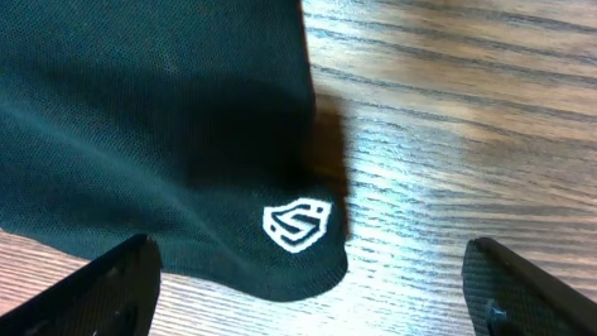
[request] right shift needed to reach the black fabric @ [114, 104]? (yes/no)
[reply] No.
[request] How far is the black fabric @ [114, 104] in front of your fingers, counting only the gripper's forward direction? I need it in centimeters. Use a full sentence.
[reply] Ignoring sideways offset, the black fabric @ [114, 104] is ahead of the fingertips along the gripper's pointing direction by 4 centimeters.
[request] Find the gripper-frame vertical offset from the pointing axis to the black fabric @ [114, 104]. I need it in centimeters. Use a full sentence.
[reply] In the end effector frame, the vertical misalignment between the approach axis and the black fabric @ [114, 104] is 2 centimeters up.
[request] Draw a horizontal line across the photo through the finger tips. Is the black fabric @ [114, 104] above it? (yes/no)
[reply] Yes.
